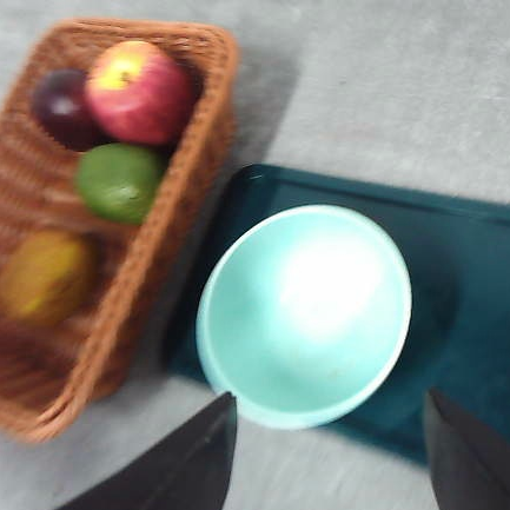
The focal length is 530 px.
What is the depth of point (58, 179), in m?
0.444
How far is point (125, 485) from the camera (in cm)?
8.2
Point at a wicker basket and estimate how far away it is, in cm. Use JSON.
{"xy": [12, 377], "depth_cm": 36.4}
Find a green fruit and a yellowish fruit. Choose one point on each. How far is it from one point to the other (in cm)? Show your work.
Green fruit: at (119, 181), depth ≈ 35.5 cm
Yellowish fruit: at (45, 279), depth ≈ 35.8 cm
Offset across the image ≈ 8.2 cm
Depth offset = 35.8 - 35.5 = 0.3 cm
Straight-line distance = √(offset across the image² + depth offset²) = √(8.2² + 0.3²) = 8.2 cm
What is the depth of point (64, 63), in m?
0.428
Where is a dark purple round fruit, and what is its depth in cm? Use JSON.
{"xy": [63, 108], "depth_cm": 37.8}
